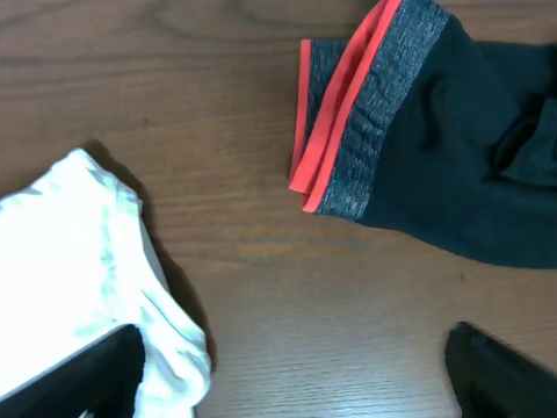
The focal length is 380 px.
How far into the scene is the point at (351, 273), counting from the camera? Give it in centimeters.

32.4

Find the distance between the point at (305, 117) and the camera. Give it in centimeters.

33.8

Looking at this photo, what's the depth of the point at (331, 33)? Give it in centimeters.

35.5

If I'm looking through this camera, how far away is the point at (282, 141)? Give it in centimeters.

34.6

